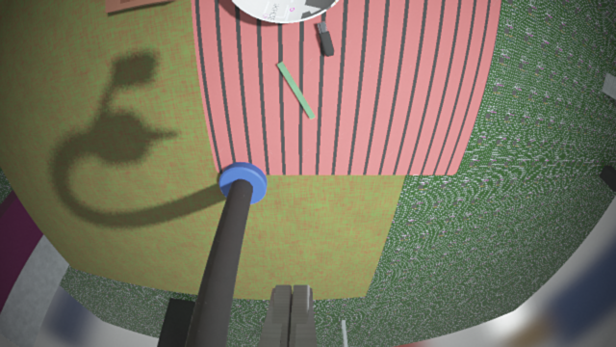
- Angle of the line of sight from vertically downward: 37 degrees
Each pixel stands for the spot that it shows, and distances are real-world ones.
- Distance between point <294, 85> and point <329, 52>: 7.2 centimeters
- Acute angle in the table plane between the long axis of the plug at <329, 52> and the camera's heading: 14 degrees
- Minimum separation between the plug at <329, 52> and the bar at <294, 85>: 5.8 centimeters
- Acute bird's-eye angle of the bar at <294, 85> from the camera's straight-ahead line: 27 degrees
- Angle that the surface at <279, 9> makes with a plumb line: 43 degrees
